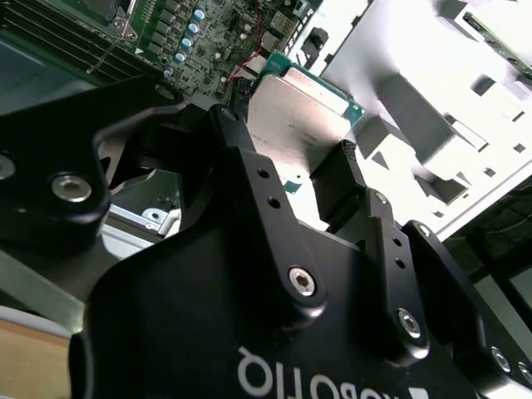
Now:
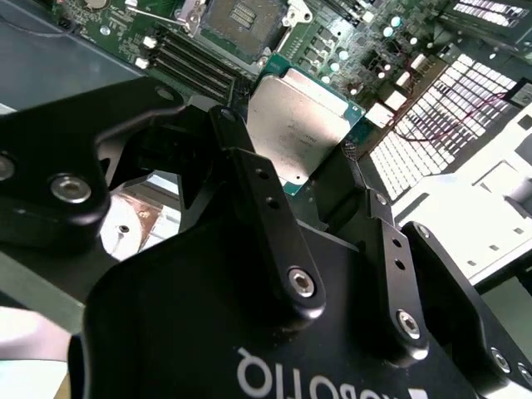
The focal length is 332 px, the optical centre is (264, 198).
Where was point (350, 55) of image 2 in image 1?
[210, 15]
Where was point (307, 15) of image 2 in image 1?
out of view
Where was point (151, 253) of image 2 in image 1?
on the gripper
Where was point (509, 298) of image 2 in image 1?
[485, 296]
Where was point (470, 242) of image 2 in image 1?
hidden
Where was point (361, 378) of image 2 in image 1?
on the gripper
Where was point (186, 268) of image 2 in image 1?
on the gripper
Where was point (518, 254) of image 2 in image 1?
[441, 241]
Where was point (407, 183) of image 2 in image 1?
hidden
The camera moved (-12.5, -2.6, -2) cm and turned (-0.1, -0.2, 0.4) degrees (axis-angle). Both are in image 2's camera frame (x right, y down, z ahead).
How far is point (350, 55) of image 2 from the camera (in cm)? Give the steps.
Same point in image 1: (210, 15)
Lens distortion: small
Without the rotation = (210, 15) rotated by (0.1, 0.2, -0.4) degrees = (210, 15)
Shift in x = 210 − 350 = -140 px
Pixels from centre = 210 − 264 = -54 px
Depth = (focal length × move right − pixels from centre × move ahead) / shift = (332 × (-12.5) − (-54) × (-2)) / (-140) = (-4150 − 108) / (-140) = -4258 / (-140) = 30.4 cm
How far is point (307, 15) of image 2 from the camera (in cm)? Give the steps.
Same point in image 1: out of view, so can't triangulate
Estimated depth ≈ 28.3 cm
